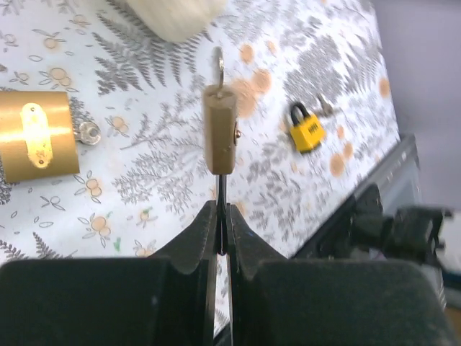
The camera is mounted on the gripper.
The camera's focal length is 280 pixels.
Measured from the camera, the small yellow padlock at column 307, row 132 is 37.9 centimeters away.
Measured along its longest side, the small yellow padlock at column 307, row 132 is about 6.6 centimeters.
